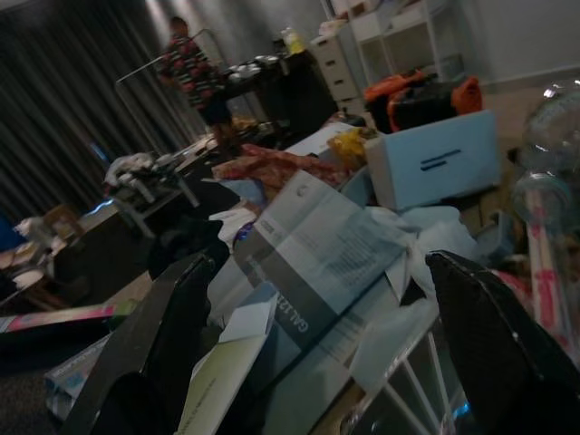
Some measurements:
Question: What's the distance between the folded newspaper located at (316, 262) and the point at (365, 250)? Roughly is fine.
Answer: 4 centimetres

Question: What's the distance between the point at (361, 136) and the point at (353, 216)? Roughly is fine.
Answer: 15 centimetres

Question: What's the distance between the point at (355, 393) and the point at (271, 323)? Roughly is fine.
Answer: 8 centimetres

Question: What's the distance between the point at (449, 236) and the point at (509, 389)? Roughly is fine.
Answer: 21 centimetres

Question: does the camera sit more than 10 centimetres from the folded newspaper located at (316, 262)
Answer: yes

Question: Find the distance between the point at (353, 216) and the camera. Roughly is fine.
Answer: 31 centimetres

Question: Depth to the point at (361, 136), please. Roughly is fine.
Answer: 42 centimetres

